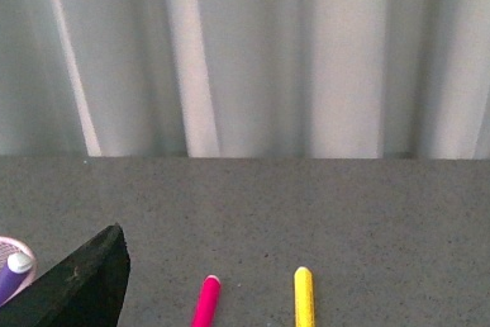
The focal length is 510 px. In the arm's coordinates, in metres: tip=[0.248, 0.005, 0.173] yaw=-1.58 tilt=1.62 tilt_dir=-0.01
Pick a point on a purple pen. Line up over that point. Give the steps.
Purple pen: pixel (4, 280)
Where the gripper would land: below the picture
Offset right in the picture: about -0.205 m
Offset up in the picture: about 0.173 m
Picture right, in the arm's axes = (cos(yaw), sin(yaw)) = (cos(-1.58), sin(-1.58)) = (-0.009, -1.000)
Picture up, in the arm's axes = (-sin(yaw), cos(yaw)) = (1.000, -0.009)
Move = offset right * picture right + offset up * picture up = -0.205 * (-0.009, -1.000) + 0.173 * (1.000, -0.009) = (0.175, 0.203) m
New position = tip + move = (0.248, 0.005) + (0.175, 0.203) = (0.423, 0.208) m
Distance to move = sqrt(0.175^2 + 0.203^2) = 0.268 m
Lined up before moving (within 0.02 m)? 0.268 >= 0.02, so no
